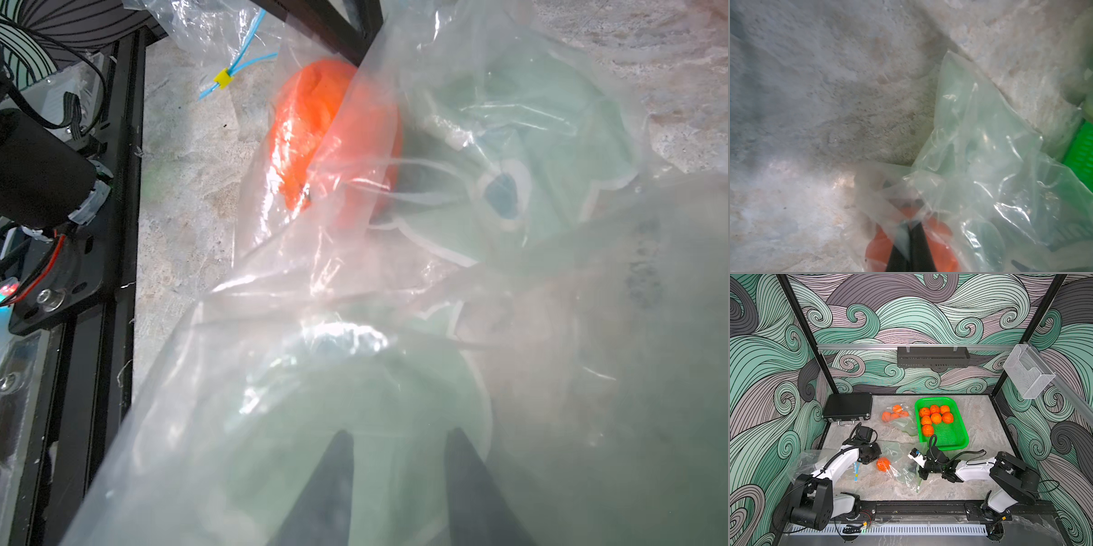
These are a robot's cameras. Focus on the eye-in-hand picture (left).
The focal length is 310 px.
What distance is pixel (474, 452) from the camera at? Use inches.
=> roughly 4.8 in
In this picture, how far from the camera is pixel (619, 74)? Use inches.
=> roughly 7.2 in
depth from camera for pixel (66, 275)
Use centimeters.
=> roughly 22.7 cm
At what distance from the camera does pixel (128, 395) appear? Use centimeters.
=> roughly 18.4 cm
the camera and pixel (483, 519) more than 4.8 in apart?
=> no
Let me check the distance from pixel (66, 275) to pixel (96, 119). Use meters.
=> roughly 0.166 m
